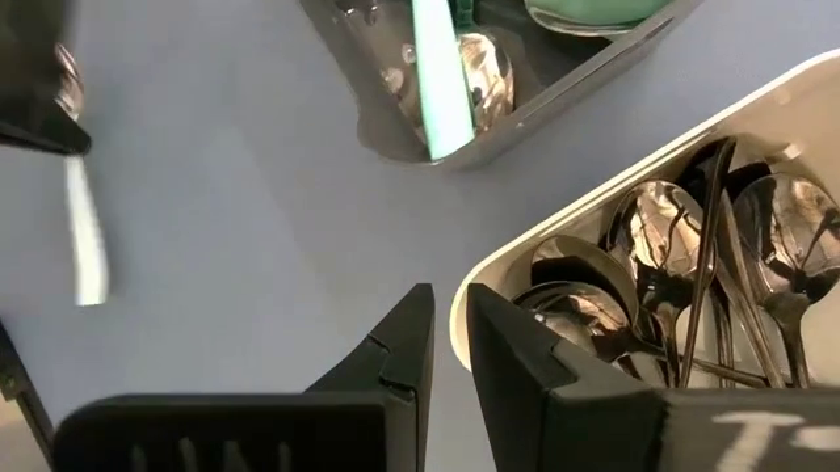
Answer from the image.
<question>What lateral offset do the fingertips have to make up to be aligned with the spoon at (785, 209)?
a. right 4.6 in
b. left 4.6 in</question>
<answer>a</answer>
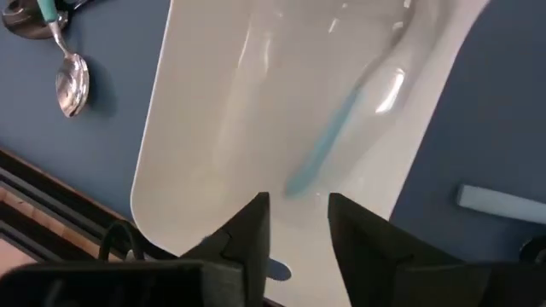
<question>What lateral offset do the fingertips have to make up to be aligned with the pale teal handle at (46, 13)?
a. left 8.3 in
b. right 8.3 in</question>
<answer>a</answer>
